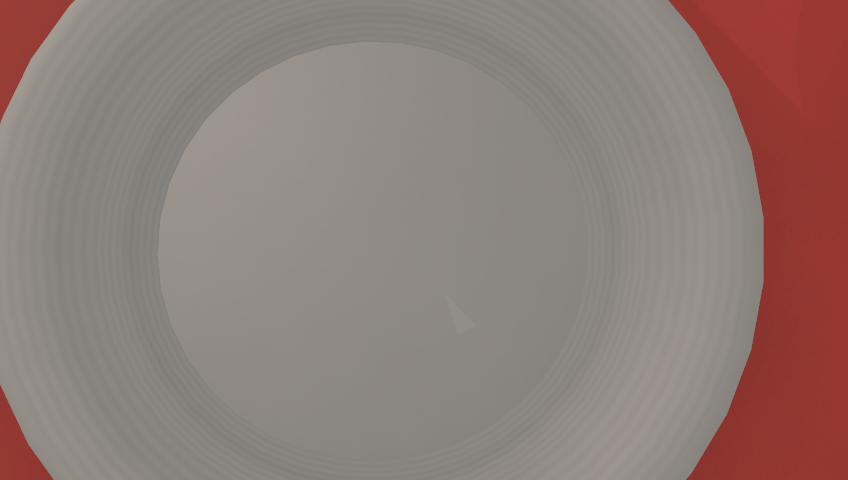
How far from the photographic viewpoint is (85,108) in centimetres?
36.7

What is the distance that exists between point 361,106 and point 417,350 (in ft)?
0.177

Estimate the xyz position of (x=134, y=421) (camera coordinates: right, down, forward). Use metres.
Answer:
(-0.058, 0.036, 0.354)

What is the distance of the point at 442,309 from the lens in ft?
1.201

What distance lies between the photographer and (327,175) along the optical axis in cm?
37.2

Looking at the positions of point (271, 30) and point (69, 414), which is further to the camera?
point (271, 30)

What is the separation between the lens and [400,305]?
36.6cm

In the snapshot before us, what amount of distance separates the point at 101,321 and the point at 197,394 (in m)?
0.025

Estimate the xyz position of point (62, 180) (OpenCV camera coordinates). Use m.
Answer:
(-0.075, -0.012, 0.363)

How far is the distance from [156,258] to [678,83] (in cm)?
11.5

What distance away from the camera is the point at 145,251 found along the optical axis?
0.367 metres

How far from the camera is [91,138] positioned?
366mm

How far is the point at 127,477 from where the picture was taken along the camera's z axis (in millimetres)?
349

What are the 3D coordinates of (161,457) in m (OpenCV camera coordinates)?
(-0.052, 0.043, 0.352)

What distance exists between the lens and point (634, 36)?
0.370m

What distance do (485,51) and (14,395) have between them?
121mm

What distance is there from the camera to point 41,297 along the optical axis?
357mm

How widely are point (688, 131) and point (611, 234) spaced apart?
2.7cm

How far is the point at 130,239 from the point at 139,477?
50 millimetres
